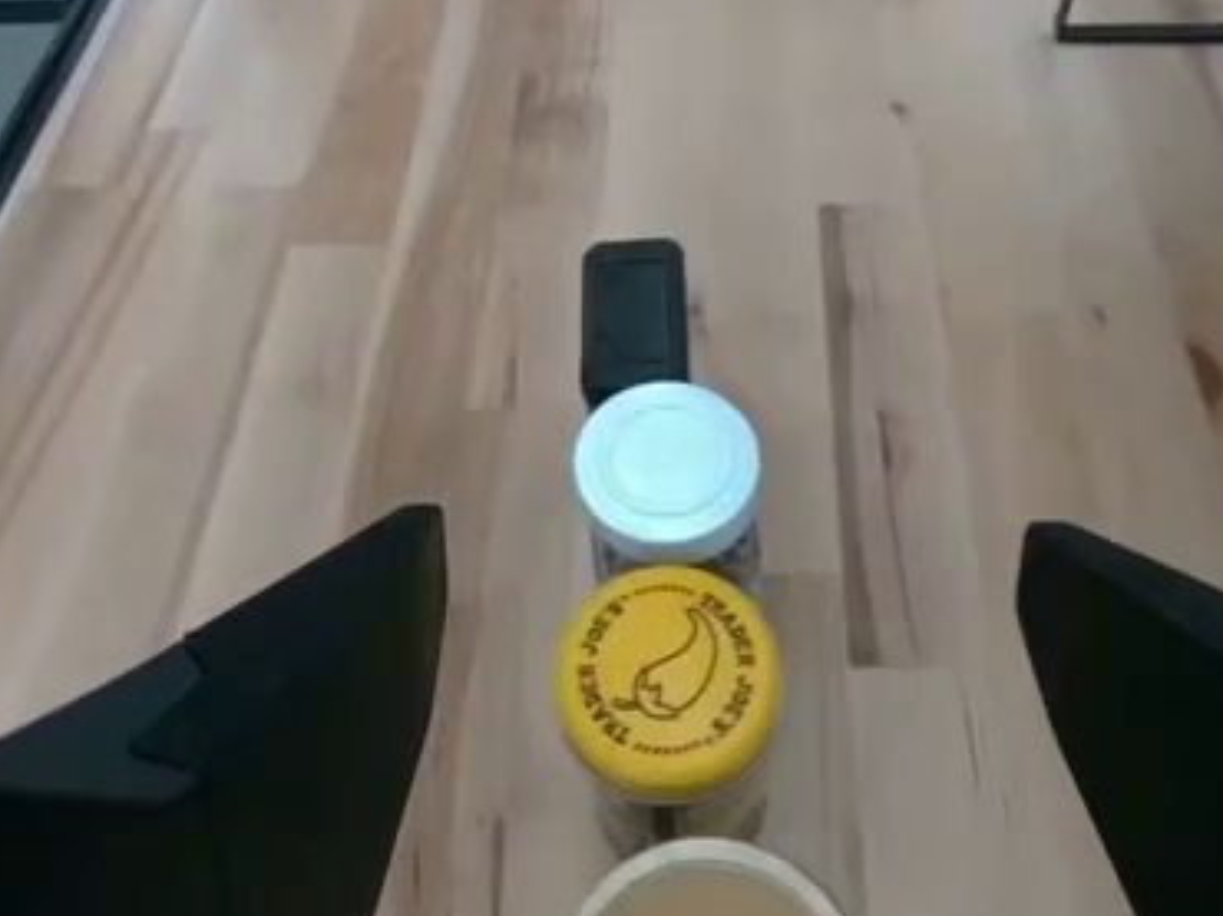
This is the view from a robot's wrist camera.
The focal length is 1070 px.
**The lid at (669,672) — how wide is it in reality?**
0.047 m

**Along the viewing direction, how far away is the lid at (669,672)?**
0.224 m

